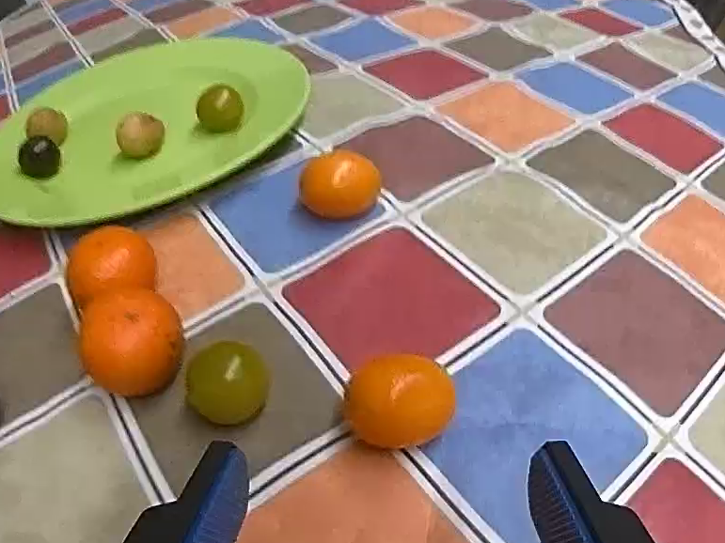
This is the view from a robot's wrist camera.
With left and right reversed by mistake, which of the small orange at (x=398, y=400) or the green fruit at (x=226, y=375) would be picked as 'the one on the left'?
The small orange.
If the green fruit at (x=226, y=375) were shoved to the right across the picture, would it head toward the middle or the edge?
The middle.
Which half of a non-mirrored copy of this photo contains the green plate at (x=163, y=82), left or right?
Left.
